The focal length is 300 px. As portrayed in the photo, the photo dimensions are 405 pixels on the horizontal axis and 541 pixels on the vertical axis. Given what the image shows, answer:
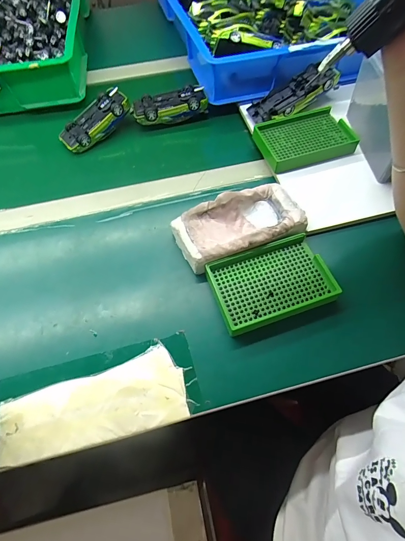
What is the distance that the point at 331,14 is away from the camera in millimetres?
564

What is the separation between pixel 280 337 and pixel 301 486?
0.21m

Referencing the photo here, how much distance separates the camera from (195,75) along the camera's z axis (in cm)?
61.5

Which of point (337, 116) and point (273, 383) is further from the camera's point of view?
point (337, 116)

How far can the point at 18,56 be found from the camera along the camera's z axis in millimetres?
590

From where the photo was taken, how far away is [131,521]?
18.29 inches

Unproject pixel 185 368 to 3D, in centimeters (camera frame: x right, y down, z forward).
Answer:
(-1.9, 10.7, 33.3)

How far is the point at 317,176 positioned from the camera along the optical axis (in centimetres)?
45.6

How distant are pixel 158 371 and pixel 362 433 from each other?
255mm

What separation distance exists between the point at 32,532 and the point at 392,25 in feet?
2.39

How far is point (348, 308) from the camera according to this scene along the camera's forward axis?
0.36 metres

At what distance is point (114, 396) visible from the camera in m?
0.32

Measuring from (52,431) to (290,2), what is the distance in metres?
0.75

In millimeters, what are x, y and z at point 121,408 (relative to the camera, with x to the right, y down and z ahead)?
(-83, 141, 313)

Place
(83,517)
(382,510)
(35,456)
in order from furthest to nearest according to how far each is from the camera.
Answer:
(83,517)
(35,456)
(382,510)

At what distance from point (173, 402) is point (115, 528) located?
12.17 inches

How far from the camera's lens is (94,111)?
1.707 ft

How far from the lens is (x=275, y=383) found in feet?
1.07

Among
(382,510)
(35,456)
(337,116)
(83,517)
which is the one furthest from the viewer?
(337,116)

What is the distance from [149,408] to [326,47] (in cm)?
57.8

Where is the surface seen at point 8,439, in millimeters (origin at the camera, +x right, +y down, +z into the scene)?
(-193, 168, 302)

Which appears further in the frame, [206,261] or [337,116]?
[337,116]

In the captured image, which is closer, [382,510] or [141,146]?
[382,510]
